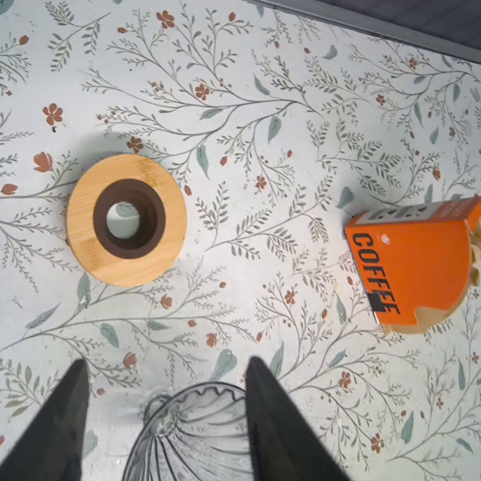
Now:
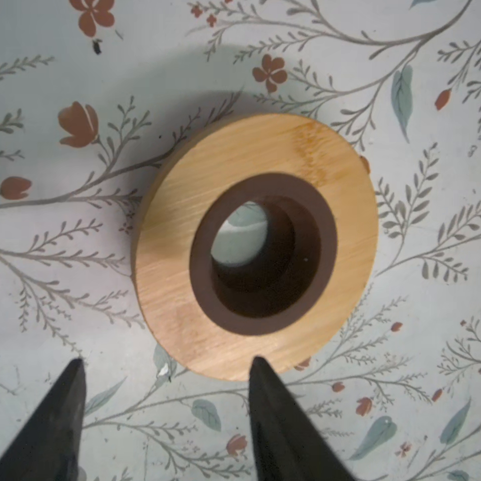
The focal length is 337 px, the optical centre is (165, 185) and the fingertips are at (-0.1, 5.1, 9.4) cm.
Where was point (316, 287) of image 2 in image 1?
[157, 236]
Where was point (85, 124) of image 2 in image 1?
[46, 161]
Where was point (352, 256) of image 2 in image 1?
[175, 222]
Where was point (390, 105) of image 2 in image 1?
[196, 162]
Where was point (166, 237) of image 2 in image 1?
[80, 204]
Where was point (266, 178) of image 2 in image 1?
[128, 181]
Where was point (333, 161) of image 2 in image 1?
[158, 176]
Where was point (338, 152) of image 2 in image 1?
[160, 172]
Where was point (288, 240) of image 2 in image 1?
[146, 222]
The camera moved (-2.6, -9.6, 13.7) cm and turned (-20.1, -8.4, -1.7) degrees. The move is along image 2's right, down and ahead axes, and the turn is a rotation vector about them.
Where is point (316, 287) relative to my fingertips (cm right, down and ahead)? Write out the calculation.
Same point in image 1: (157, 236)
Lens distortion: small
Without the rotation = (157, 236) rotated by (20.1, 8.4, 1.7) degrees = (208, 117)
Shift in y = 117 - 287 = -170 px
Pixels from centre = 117 - 185 = -68 px
Depth = (focal length × move down - pixels from centre × move ahead) / shift = (337 × (-9.6) - (-68) × 13.7) / (-170) = (-3235.2 - (-931.6)) / (-170) = -2303.6 / (-170) = 13.6 cm
Right of the camera ≈ 6.1 cm
Down from the camera ≈ 3.8 cm
From the fingertips = (right, down, depth) - fingertips = (6.1, 3.8, 13.6) - (-0.1, 5.1, 9.4) = (6.2, -1.3, 4.2) cm
Would closing now pinch that exact spot? no
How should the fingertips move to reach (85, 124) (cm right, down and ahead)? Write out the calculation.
Same point in image 1: (46, 161)
Lens distortion: small
Without the rotation = (46, 161) rotated by (20.1, 8.4, 1.7) degrees = (94, 34)
Shift in y = 34 - 124 = -90 px
Pixels from centre = 34 - 185 = -151 px
Depth = (focal length × move down - pixels from centre × move ahead) / shift = (337 × (-9.6) - (-151) × 13.7) / (-90) = (-3235.2 - (-2068.7)) / (-90) = -1166.5 / (-90) = 13.0 cm
Right of the camera ≈ -3.1 cm
Down from the camera ≈ -2.2 cm
From the fingertips = (right, down, depth) - fingertips = (-3.1, -2.2, 13.0) - (-0.1, 5.1, 9.4) = (-3.0, -7.3, 3.6) cm
Would closing now pinch that exact spot? no
